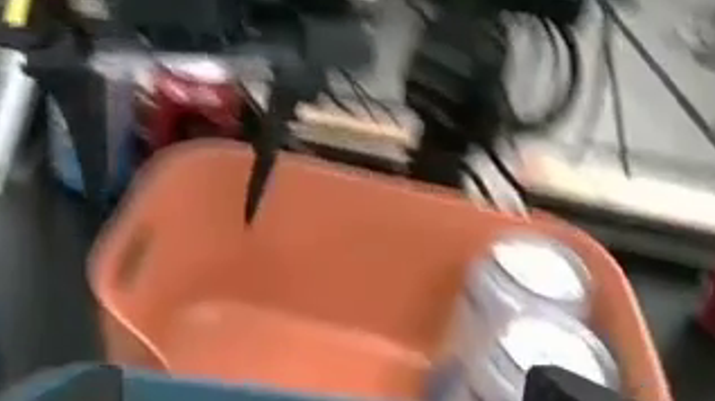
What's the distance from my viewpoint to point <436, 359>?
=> 51.1 cm
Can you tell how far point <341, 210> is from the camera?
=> 47.8 cm
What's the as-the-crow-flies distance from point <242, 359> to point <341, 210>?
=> 11.8 cm
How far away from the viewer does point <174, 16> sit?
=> 28.8 cm
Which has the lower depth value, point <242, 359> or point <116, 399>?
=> Point <116, 399>
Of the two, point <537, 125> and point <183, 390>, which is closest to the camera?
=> Point <183, 390>
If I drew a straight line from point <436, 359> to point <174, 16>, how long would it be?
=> 31.5 cm
